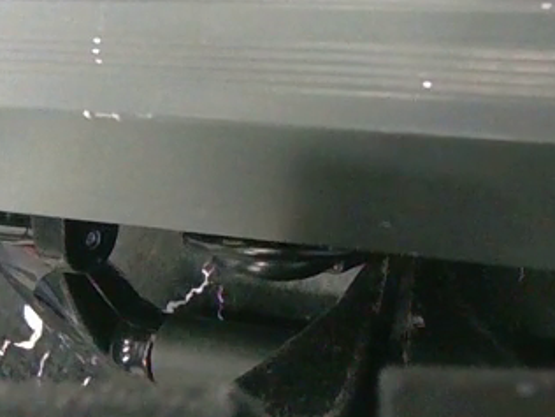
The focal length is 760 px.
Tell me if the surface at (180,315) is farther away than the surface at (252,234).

Yes

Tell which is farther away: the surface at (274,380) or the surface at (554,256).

The surface at (274,380)

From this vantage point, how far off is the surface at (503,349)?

9.0 centimeters

